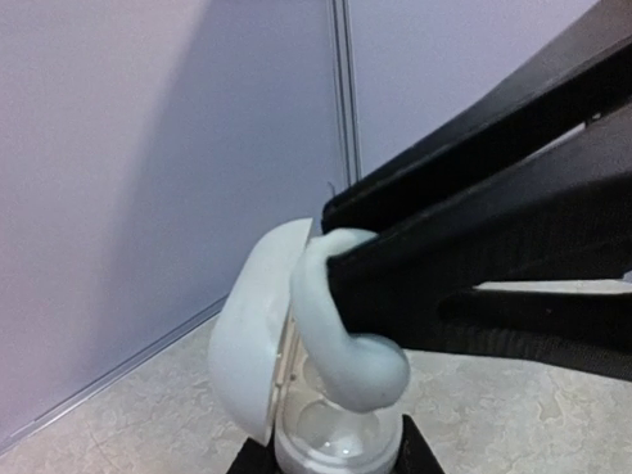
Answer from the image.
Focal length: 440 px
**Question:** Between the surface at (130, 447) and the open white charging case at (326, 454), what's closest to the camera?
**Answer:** I'd say the open white charging case at (326, 454).

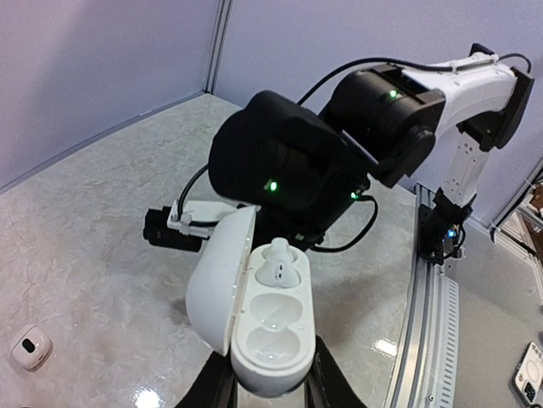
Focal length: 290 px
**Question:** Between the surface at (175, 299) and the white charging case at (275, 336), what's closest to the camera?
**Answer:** I'd say the white charging case at (275, 336).

